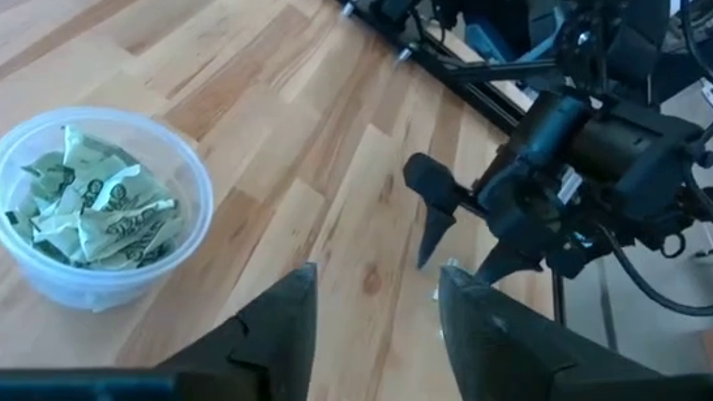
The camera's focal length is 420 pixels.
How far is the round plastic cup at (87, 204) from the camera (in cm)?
21.5
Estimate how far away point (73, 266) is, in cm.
20.4
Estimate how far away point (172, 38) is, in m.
0.417
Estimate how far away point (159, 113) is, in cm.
36.5
